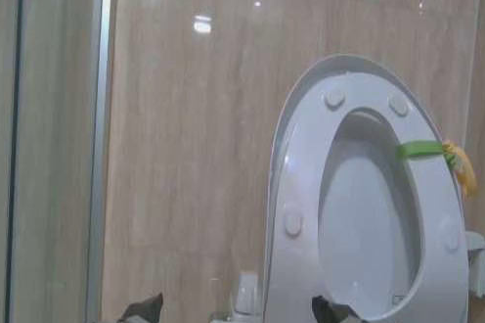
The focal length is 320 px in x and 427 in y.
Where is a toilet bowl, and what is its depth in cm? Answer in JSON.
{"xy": [365, 223], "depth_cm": 65.3}
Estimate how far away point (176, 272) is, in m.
0.90
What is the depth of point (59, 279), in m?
0.77
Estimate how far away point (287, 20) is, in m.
0.91
